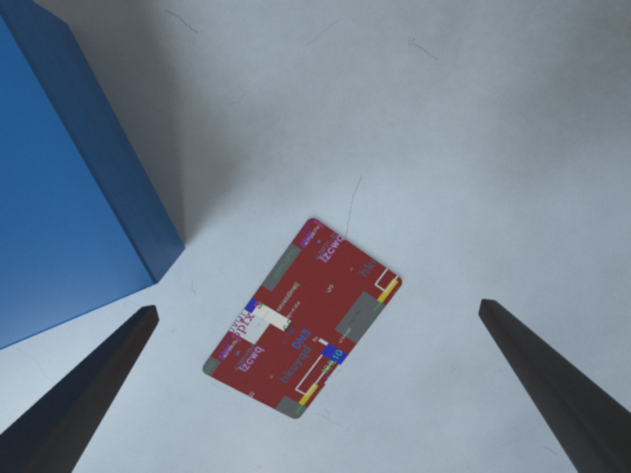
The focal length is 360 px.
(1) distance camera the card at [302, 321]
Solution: around 16.1 cm
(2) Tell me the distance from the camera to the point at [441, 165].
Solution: around 15.4 cm
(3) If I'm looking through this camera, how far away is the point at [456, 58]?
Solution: around 14.5 cm
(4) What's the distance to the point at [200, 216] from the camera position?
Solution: around 14.4 cm
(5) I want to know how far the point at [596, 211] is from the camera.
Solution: around 17.1 cm
